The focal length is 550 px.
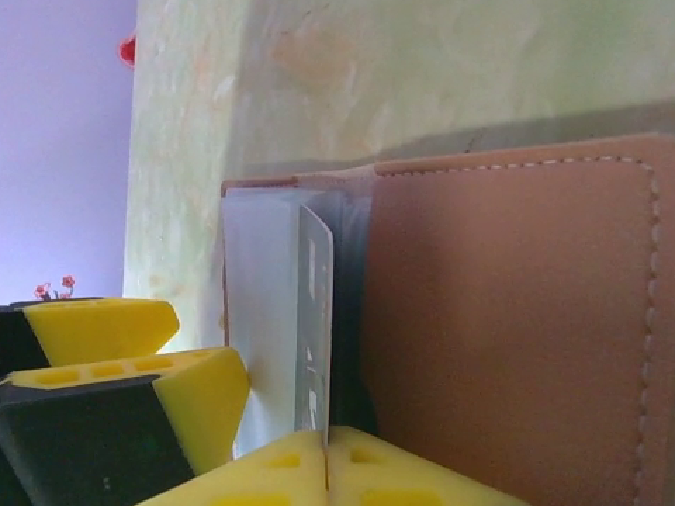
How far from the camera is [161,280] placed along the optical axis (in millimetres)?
345

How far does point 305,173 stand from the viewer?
0.504 feet

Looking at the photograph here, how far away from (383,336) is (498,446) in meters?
0.03

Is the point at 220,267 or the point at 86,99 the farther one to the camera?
the point at 86,99

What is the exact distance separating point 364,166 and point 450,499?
0.07 meters

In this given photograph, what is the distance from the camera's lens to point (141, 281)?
416mm

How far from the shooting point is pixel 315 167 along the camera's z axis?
14.8cm

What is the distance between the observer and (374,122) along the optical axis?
0.401ft

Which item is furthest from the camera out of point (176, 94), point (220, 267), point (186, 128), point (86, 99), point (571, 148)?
point (86, 99)

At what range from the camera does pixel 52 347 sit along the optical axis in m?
0.23

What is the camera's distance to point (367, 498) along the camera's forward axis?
70mm

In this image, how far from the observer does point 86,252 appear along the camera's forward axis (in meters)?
0.58

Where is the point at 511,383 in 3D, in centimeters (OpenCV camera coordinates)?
(2.5, 1.9, 8.0)

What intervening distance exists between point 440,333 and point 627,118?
0.04 metres

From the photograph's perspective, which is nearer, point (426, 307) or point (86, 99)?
point (426, 307)

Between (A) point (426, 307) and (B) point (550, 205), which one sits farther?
(A) point (426, 307)

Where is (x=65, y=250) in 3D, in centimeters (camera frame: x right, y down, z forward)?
(-29.0, -0.2, 56.9)

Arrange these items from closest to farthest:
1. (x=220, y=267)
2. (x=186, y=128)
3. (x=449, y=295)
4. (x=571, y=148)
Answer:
(x=571, y=148), (x=449, y=295), (x=220, y=267), (x=186, y=128)

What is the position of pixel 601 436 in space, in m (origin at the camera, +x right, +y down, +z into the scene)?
(0.032, 0.022, 0.068)

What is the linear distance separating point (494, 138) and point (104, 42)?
54.9 cm

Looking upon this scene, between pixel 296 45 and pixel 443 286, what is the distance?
0.10m

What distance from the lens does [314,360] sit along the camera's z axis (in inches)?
4.56

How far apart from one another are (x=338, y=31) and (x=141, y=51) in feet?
1.18
